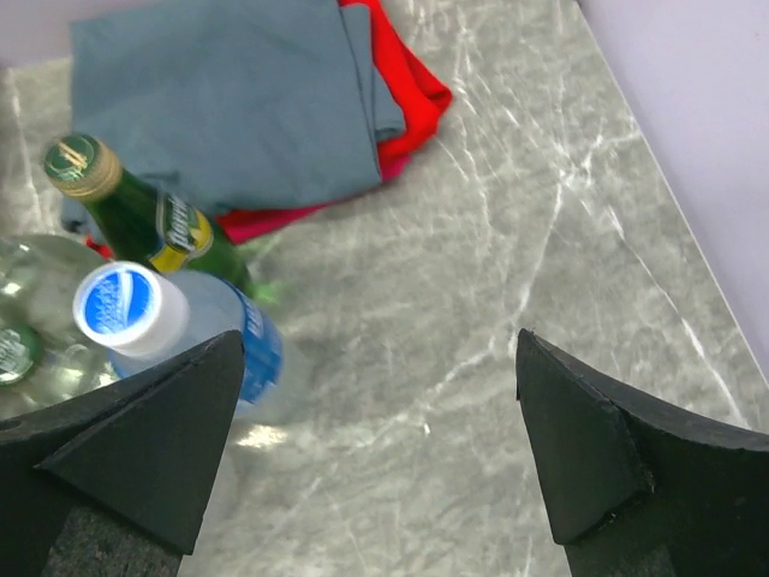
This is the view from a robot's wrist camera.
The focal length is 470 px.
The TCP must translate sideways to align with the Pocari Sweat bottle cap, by 0.085m to the left.
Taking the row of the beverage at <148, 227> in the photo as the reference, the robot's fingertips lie below it.
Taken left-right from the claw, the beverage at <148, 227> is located 0.125m to the left.
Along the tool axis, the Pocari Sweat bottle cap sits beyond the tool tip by 0.014m.
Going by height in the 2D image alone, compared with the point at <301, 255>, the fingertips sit lower.
